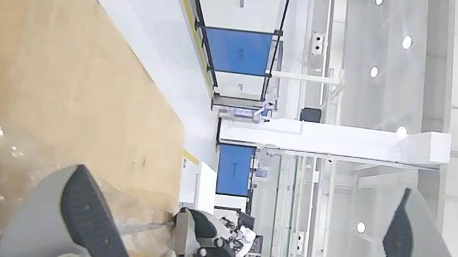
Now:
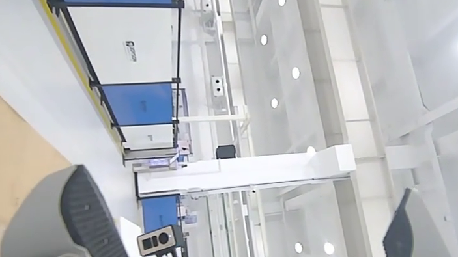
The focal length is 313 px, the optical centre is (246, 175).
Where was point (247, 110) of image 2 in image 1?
[343, 75]
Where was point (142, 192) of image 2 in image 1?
[222, 138]
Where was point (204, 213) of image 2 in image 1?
[276, 170]
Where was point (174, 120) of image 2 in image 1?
[267, 73]
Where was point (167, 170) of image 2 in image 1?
[249, 121]
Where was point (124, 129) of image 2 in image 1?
[217, 74]
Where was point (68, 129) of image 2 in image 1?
[167, 67]
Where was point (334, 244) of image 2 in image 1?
hidden
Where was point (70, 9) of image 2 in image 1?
out of view
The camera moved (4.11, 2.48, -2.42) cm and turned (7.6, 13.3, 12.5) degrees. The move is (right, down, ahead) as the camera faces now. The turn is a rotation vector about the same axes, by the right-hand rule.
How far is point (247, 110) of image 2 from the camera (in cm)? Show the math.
Same point in image 1: (343, 75)
Lens distortion: small
Corrected for the turn = (343, 75) rotated by (-7.6, -13.3, -12.5) degrees = (248, 112)
Disparity in y = 112 - 110 = 2 px, too small to triangulate
Depth by eye ~ 714.5 cm
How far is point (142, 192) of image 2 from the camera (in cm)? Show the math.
Same point in image 1: (222, 138)
Lens distortion: small
Corrected for the turn = (222, 138) rotated by (-7.6, -13.3, -12.5) degrees = (144, 193)
Disparity in x = 144 - 142 = 2 px, too small to triangulate
Depth by eye ~ 605.8 cm
